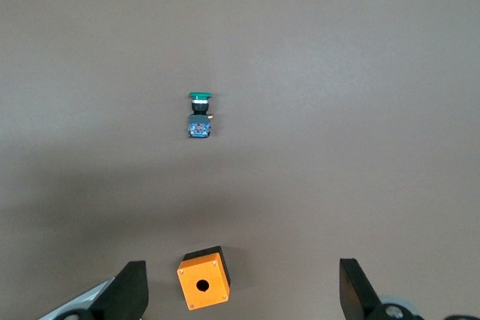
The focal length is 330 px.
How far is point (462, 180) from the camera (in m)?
0.62
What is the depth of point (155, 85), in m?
0.59
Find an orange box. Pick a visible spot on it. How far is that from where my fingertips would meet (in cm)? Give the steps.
Where the fingertips would meet: at (243, 265), depth ≈ 16.4 cm
Orange box: at (204, 276), depth ≈ 56.5 cm
Forward = object depth - fingertip depth = 56.5 - 16.4 = 40.1 cm
Right of the fingertips ≈ -9.5 cm
Down from the fingertips ≈ 16.6 cm
Distance = sqrt(forward^2 + right^2 + down^2) = sqrt(40.1^2 + (-9.5)^2 + 16.6^2) = 44.4 cm
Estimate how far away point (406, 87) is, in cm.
59.5
